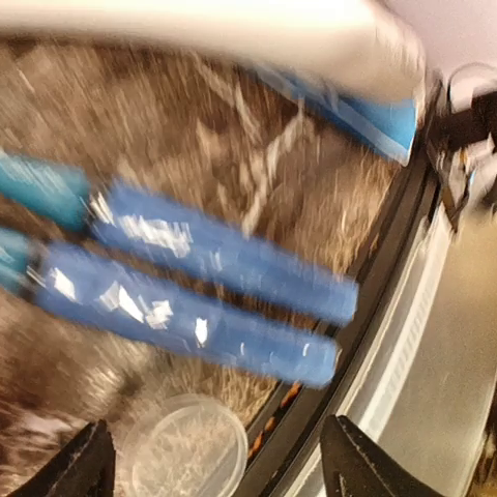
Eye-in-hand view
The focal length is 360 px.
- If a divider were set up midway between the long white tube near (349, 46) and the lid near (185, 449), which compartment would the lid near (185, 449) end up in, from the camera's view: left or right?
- Left
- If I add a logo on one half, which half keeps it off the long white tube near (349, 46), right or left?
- Left
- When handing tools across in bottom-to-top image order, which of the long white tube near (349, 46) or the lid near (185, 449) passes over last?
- The long white tube
